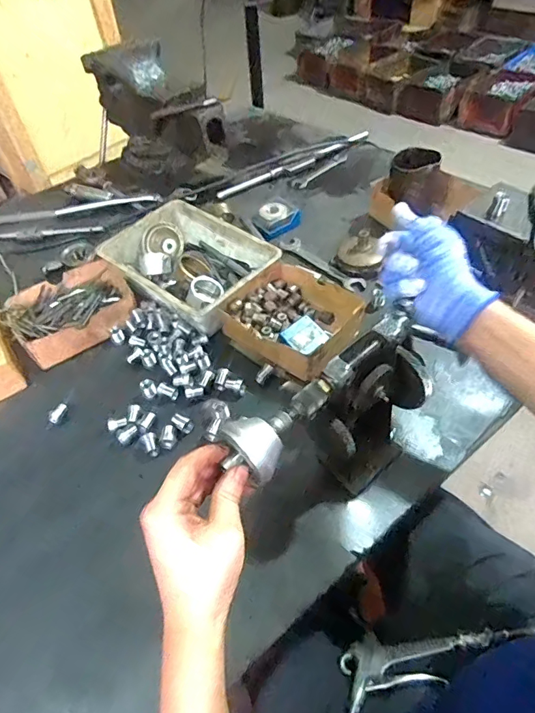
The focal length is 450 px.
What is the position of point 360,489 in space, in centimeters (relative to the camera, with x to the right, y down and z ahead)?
(10.0, 14.5, 47.7)

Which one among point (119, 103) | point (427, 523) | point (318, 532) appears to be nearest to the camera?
point (318, 532)

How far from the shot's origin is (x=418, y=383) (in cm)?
42.6

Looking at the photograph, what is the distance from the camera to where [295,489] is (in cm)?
47.7

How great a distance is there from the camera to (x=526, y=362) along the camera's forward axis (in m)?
0.418

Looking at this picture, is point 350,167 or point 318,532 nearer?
point 318,532

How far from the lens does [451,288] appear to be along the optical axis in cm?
43.4

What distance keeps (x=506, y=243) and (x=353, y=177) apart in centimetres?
44.9

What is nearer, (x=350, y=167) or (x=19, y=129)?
(x=350, y=167)

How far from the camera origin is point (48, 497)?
52.0 cm

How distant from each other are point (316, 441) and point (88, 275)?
45.2 centimetres

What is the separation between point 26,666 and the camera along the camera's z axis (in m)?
0.375

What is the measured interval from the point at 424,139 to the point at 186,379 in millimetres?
2400

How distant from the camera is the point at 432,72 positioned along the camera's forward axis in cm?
244.4

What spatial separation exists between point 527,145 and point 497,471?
1.911 meters

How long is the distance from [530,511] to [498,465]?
121 mm

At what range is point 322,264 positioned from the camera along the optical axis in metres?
0.747

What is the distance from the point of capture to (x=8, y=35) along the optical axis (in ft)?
5.802

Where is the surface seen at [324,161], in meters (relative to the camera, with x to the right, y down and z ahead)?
(0.116, -0.403, 0.969)

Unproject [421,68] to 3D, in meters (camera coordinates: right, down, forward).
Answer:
(0.787, -1.476, 2.450)

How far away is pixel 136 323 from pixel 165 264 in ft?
0.338

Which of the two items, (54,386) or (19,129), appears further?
(19,129)

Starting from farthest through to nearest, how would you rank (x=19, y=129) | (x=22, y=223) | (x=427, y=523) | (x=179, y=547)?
1. (x=19, y=129)
2. (x=22, y=223)
3. (x=427, y=523)
4. (x=179, y=547)
